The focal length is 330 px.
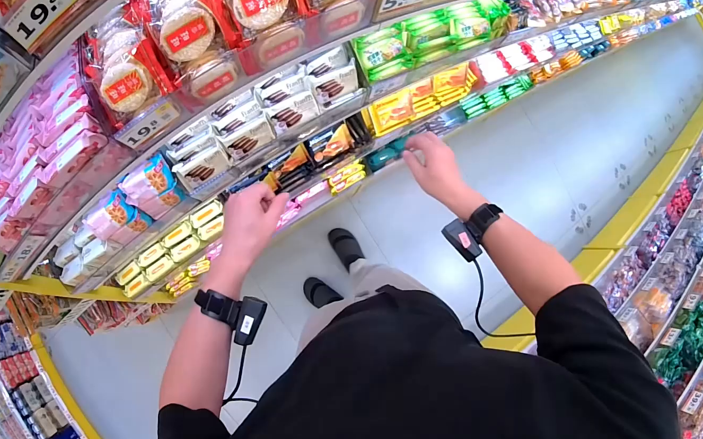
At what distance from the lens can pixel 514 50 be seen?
988 mm

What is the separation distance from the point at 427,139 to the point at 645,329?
140.3 cm

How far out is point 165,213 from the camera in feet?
2.021

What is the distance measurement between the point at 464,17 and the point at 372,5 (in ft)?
1.081

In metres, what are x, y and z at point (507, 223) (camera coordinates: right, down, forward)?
(0.241, 0.006, 0.467)

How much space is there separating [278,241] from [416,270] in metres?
0.695

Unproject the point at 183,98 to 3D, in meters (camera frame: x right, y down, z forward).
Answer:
(-0.246, -0.169, 0.399)

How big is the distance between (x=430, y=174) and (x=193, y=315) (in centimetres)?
43.1

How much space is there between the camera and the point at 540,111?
1752 millimetres

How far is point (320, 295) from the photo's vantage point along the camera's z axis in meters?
1.549

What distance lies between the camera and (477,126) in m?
1.636

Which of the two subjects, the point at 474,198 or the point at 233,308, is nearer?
the point at 233,308

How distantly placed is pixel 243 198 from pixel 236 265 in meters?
0.097

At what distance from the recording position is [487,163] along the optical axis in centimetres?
171.7

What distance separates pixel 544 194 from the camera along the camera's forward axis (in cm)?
179.0

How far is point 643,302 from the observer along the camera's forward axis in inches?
40.12

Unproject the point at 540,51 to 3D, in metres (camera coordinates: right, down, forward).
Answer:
(0.717, -0.671, 1.000)

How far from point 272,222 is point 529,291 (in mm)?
395

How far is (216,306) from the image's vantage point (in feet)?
1.334
